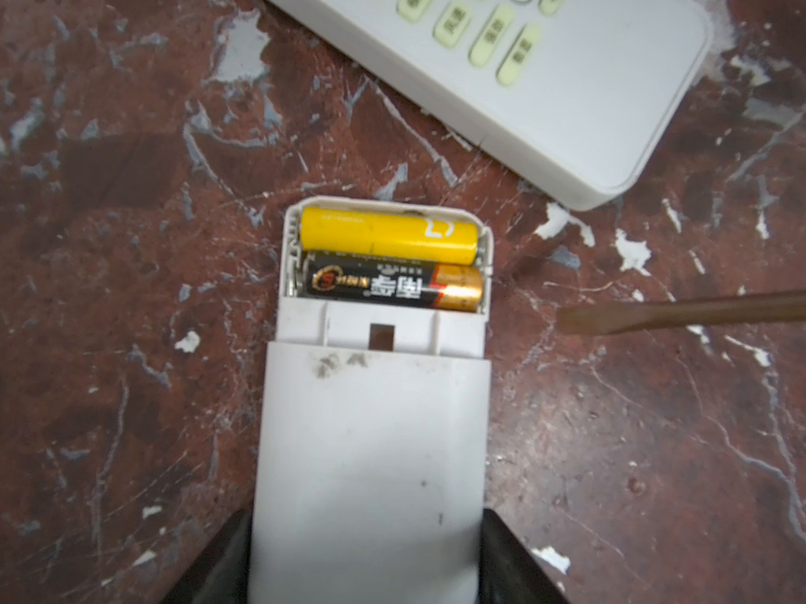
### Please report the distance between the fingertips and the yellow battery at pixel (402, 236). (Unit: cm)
7.1 centimetres away.

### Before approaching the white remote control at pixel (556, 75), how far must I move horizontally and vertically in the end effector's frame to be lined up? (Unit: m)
The sideways and vertical offset from the gripper's axis to the white remote control at pixel (556, 75) is 0.048 metres to the right and 0.097 metres up.

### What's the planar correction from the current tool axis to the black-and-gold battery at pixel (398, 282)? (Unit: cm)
Shift 0.9 centimetres to the right and 5.6 centimetres up.

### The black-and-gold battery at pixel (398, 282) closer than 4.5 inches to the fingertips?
Yep.

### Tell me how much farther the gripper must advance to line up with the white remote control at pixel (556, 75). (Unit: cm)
4.4 centimetres more.

